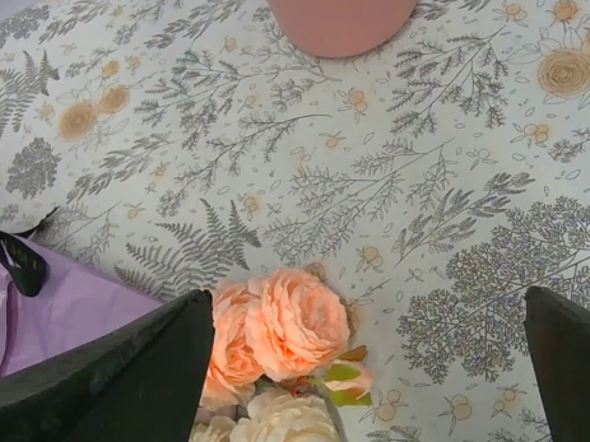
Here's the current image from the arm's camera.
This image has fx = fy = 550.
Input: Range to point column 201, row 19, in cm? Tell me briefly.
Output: It's roughly 53.0 centimetres from the lens.
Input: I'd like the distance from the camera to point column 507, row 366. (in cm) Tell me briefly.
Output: I'd estimate 32.2 centimetres.
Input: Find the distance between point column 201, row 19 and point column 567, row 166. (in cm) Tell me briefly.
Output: Straight line: 35.5 centimetres.
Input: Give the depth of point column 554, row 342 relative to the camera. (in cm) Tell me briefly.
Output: The camera is 12.0 centimetres from point column 554, row 342.
